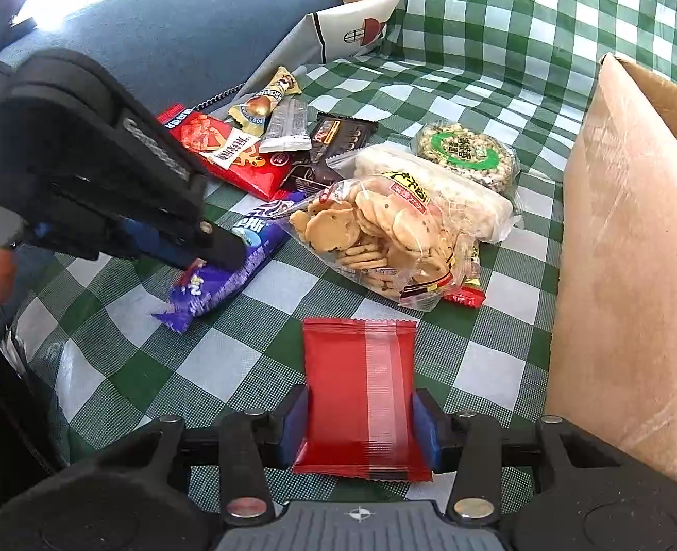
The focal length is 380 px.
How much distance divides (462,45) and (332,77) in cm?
20.1

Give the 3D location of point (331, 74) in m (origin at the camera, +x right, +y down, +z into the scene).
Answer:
(-0.012, -0.254, 0.442)

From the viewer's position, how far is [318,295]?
21.8 cm

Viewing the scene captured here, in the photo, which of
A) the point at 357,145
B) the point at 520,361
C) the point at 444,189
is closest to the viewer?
the point at 520,361

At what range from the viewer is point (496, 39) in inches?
16.61

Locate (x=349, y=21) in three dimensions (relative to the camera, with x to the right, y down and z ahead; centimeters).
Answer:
(0.9, -32.4, 41.5)

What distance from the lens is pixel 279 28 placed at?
0.375m

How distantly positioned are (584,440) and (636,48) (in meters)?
0.567

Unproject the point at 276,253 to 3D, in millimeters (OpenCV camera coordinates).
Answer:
(-39, -14, 242)

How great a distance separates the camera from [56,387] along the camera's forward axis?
162 mm

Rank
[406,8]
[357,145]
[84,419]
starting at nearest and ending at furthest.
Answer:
[84,419], [357,145], [406,8]

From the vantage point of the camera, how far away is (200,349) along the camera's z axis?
0.192m

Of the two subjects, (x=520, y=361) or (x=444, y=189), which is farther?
(x=444, y=189)

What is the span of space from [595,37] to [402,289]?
1.571ft

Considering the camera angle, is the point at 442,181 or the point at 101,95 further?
the point at 442,181

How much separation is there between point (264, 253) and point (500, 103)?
37.4cm

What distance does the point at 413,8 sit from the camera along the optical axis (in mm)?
452

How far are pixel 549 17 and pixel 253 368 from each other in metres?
0.535

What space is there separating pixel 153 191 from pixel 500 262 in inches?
8.22

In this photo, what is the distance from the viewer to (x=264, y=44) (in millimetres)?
369

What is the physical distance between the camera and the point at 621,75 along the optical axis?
0.547 feet

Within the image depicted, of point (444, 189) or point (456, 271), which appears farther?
point (444, 189)

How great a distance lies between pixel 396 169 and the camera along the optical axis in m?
0.255
